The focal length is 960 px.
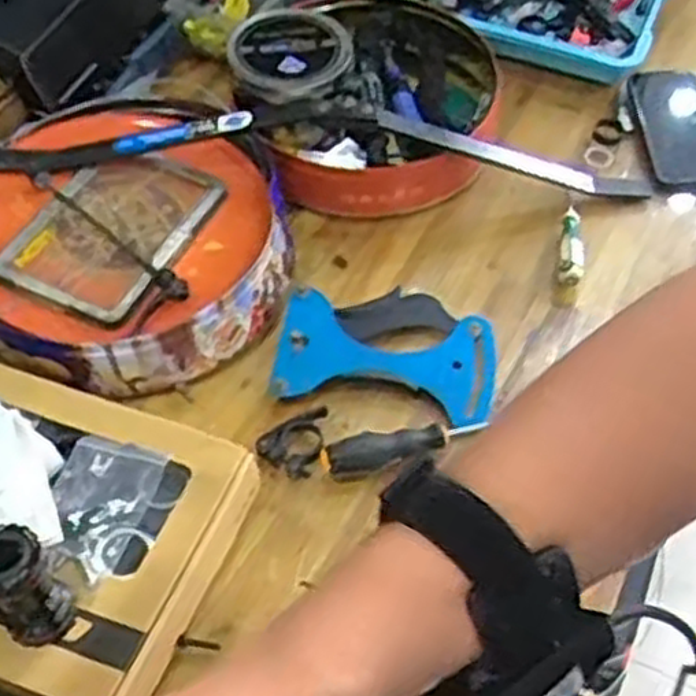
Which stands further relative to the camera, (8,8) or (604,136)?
(604,136)

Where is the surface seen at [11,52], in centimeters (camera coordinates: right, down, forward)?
(-31.3, -27.6, 94.6)

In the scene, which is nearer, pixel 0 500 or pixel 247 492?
pixel 0 500

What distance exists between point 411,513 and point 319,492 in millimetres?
517

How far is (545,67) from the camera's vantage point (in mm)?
1107

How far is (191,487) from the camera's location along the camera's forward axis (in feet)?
2.474

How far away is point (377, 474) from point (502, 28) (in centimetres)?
59.4

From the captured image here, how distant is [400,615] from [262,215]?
662 mm

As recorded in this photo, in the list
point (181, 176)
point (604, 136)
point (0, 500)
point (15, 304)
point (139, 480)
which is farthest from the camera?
point (604, 136)

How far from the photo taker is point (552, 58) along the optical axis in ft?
3.638

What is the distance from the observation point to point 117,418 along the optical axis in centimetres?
78.1

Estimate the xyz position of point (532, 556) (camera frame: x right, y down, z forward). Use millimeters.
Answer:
(56, 64, 287)

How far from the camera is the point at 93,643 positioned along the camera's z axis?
0.674 metres

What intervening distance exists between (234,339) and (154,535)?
206 mm

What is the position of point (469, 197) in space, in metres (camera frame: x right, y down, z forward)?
(0.123, -0.152, 0.975)

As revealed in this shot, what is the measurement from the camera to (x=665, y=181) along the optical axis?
3.380 feet

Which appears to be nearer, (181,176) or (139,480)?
(139,480)

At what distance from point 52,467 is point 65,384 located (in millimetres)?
121

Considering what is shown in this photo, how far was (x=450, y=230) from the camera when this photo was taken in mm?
977

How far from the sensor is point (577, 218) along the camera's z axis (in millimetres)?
962

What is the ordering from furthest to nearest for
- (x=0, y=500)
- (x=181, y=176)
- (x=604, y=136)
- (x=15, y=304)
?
(x=604, y=136), (x=181, y=176), (x=15, y=304), (x=0, y=500)

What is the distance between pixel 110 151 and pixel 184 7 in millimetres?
267

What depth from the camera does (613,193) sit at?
3.259 ft
